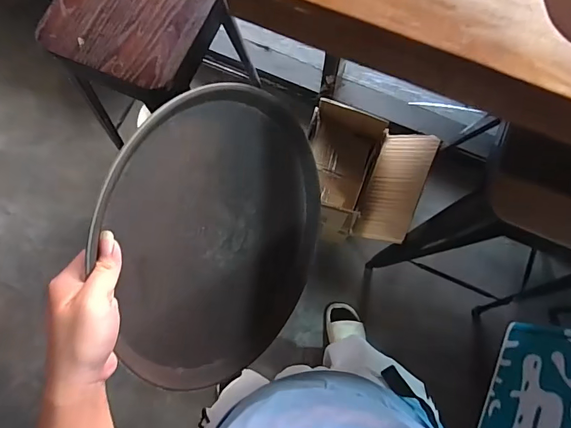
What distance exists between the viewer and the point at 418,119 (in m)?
1.454

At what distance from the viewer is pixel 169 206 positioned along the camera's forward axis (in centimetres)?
40.4

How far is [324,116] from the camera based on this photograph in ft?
4.082

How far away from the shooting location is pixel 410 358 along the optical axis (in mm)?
1339

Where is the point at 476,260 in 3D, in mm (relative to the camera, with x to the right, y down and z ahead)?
(657, 160, 1357)

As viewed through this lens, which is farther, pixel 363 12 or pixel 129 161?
pixel 363 12

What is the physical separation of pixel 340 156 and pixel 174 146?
3.140ft

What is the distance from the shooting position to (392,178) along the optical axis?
3.961 ft

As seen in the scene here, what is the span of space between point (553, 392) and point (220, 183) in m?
1.001

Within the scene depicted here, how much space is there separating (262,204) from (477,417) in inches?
44.32

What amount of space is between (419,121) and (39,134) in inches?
57.95

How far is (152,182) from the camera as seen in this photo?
1.249ft

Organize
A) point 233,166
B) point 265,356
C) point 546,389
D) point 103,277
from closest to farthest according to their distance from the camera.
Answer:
point 103,277 < point 233,166 < point 546,389 < point 265,356

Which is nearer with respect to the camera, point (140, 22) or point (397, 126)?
point (140, 22)

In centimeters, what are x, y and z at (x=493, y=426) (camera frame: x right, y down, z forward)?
(59.9, 61.2, 113.6)

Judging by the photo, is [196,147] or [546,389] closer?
[196,147]

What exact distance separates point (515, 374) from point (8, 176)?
185.1 centimetres

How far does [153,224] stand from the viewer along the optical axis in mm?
394

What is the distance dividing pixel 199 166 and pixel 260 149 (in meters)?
0.094

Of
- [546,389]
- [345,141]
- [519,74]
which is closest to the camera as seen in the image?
[519,74]

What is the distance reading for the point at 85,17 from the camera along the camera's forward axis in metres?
0.805

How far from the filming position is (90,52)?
78.6 centimetres

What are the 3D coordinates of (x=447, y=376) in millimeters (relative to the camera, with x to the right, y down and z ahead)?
(531, 534, 1294)
